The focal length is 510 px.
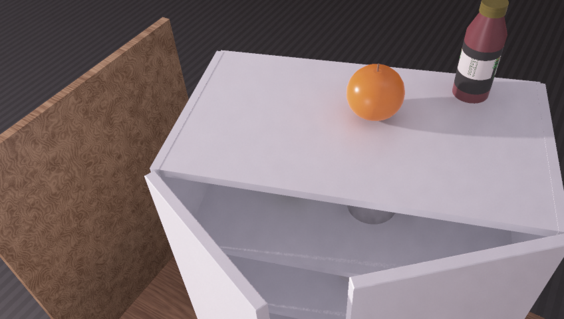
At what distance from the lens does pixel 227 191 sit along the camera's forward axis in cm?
78.8

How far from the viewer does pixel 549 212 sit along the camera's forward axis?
1.772ft

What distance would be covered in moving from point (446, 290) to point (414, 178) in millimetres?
129

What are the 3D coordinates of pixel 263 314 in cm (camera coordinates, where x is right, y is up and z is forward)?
(-1.8, -15.1, 49.3)

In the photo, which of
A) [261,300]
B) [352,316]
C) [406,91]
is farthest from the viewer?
[406,91]

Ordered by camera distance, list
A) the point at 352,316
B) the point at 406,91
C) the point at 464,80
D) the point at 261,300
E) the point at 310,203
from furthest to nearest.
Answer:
the point at 310,203
the point at 406,91
the point at 464,80
the point at 352,316
the point at 261,300

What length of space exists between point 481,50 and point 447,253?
0.273m

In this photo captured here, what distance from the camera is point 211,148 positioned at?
634 mm

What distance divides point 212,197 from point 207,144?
0.529 ft

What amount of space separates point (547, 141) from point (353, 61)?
232.9 cm

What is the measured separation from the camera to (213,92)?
712 mm

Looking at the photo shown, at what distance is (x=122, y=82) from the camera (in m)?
1.089

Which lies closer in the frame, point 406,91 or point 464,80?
point 464,80

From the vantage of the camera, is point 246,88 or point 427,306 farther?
point 246,88

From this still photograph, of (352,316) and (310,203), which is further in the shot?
(310,203)

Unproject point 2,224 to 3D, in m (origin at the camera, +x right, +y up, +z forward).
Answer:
(-0.525, -0.122, 0.952)

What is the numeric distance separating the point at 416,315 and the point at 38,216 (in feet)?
2.590

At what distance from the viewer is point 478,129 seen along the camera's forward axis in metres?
0.632

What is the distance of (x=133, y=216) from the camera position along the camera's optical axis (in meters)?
1.290

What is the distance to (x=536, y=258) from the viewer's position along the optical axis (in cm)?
51.8

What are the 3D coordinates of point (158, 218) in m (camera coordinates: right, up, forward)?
(-0.339, -0.162, 1.390)

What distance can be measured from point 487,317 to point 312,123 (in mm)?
317

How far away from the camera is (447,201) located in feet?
1.830
